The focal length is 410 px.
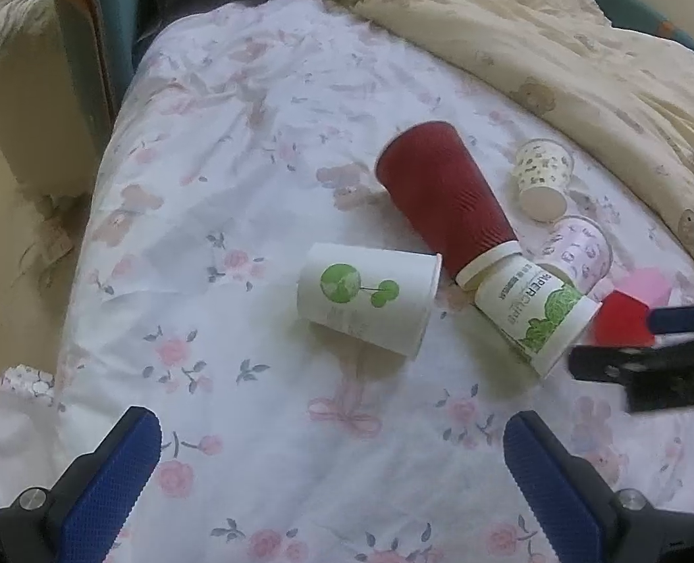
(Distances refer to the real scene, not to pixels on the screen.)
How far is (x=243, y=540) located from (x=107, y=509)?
0.144 metres

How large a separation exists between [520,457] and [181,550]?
17.9 cm

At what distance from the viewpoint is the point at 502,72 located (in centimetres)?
50.6

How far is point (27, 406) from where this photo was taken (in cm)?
46.3

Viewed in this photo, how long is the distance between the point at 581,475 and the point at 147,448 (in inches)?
4.39

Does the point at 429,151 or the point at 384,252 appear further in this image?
the point at 429,151

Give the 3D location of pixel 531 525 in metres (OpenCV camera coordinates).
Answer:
(0.126, 0.162, 0.216)

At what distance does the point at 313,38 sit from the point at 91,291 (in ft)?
1.607

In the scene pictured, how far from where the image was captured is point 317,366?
261 millimetres

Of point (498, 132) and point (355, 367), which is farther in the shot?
point (498, 132)

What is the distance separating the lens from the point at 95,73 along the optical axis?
37.7 cm

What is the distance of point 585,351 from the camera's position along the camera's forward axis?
18.2 cm

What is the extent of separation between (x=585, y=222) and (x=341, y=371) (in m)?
0.244

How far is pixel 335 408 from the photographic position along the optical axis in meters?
0.247

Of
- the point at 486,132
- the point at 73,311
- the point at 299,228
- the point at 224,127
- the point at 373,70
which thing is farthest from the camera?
the point at 373,70

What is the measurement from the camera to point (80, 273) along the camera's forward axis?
25.9 centimetres

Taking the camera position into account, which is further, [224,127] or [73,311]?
[224,127]

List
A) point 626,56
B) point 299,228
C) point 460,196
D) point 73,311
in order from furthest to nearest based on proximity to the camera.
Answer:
point 626,56
point 299,228
point 460,196
point 73,311

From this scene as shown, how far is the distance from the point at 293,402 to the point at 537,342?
16.8 cm

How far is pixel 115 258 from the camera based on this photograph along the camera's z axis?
0.257 m

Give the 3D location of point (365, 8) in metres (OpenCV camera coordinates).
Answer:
(0.039, -0.503, 0.626)

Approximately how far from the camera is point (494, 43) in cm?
50.8

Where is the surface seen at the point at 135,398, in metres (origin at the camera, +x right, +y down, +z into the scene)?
(-0.126, 0.069, 0.211)
